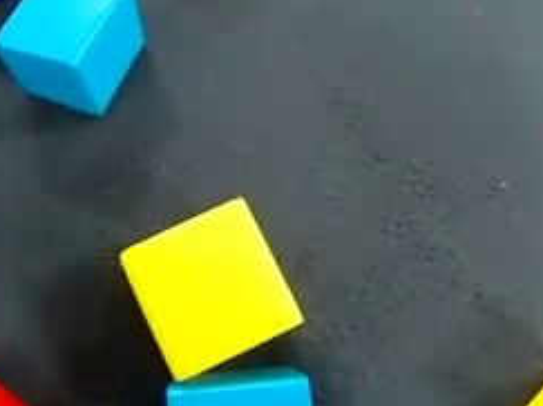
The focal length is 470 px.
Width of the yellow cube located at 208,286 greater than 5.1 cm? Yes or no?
no
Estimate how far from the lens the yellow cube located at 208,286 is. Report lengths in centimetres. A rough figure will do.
approximately 10 cm
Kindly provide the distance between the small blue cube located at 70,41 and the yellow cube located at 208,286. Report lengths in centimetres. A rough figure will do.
approximately 7 cm
